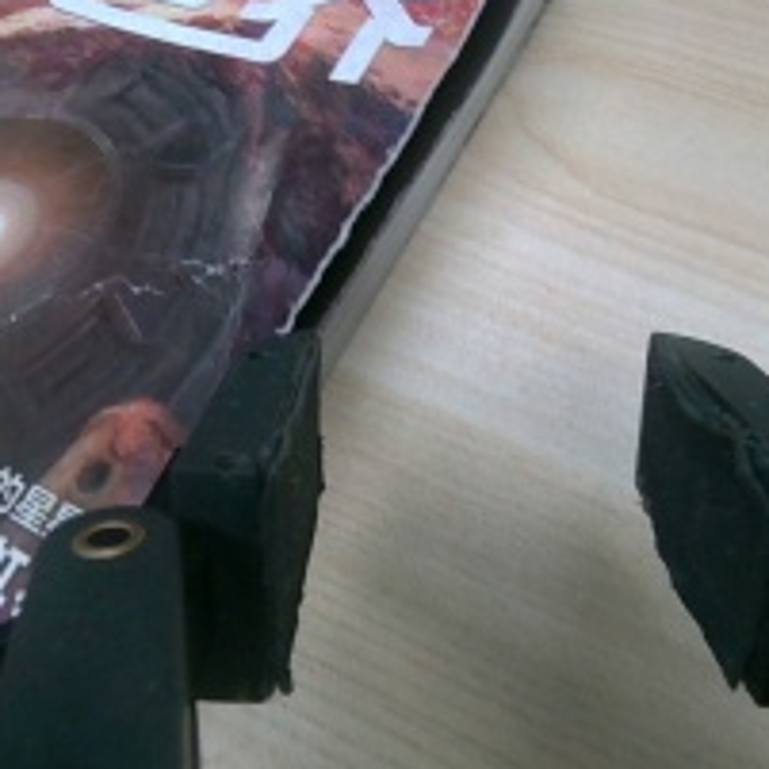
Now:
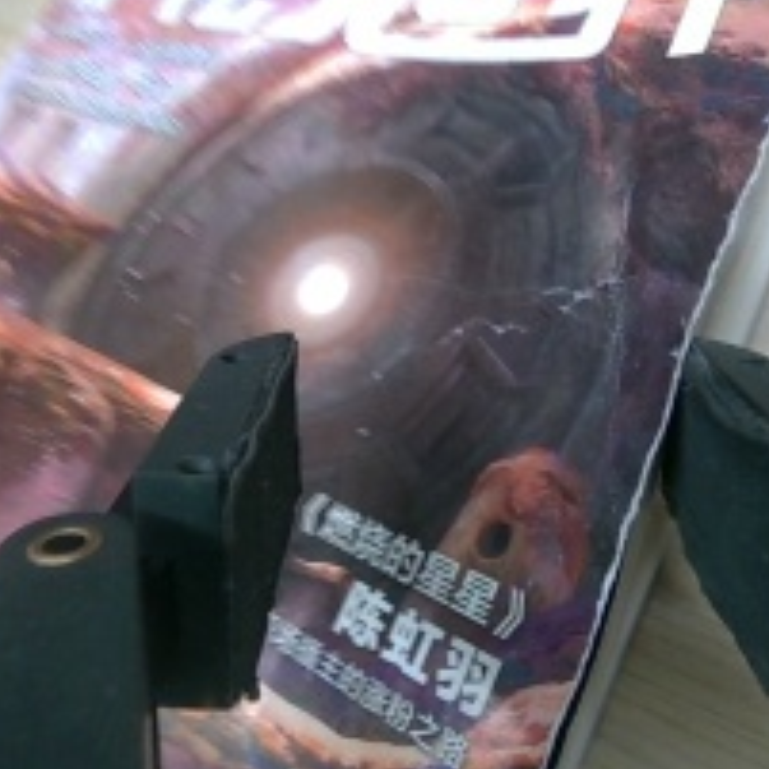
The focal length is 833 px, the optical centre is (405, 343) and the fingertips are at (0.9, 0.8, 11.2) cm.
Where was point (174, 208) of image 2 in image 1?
out of view
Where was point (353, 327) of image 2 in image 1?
out of view
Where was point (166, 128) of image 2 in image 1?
out of view
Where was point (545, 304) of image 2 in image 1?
[180, 272]
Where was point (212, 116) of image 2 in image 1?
out of view
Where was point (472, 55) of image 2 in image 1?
[166, 36]
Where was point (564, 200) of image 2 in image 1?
[216, 184]
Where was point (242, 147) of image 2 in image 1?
out of view
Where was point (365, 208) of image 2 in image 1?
[34, 159]
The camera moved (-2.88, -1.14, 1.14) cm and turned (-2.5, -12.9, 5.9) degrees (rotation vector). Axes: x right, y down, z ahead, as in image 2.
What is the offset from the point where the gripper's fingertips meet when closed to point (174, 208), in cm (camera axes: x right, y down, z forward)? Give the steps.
In image 1: out of view, so can't triangulate
Depth by eye ≈ 16.4 cm
Right of the camera = (x - centre x) * depth / focal length = (174 - 405) * 16.4 / 833 = -4.5 cm
Down from the camera = (y - centre y) * depth / focal length = (208 - 343) * 16.4 / 833 = -2.7 cm
From the fingertips = (right, down, depth) - fingertips = (-4.5, -2.7, 16.4) - (0.9, 0.8, 11.2) = (-5.4, -3.5, 5.2) cm
Between the fingers? no
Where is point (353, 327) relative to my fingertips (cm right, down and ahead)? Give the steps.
In image 1: out of view, so can't triangulate
Depth by eye ≈ 14.0 cm
Right of the camera = (x - centre x) * depth / focal length = (353 - 405) * 14.0 / 833 = -0.9 cm
Down from the camera = (y - centre y) * depth / focal length = (327 - 343) * 14.0 / 833 = -0.3 cm
From the fingertips = (right, down, depth) - fingertips = (-0.9, -0.3, 14.0) - (0.9, 0.8, 11.2) = (-1.8, -1.1, 2.8) cm
Between the fingers? no
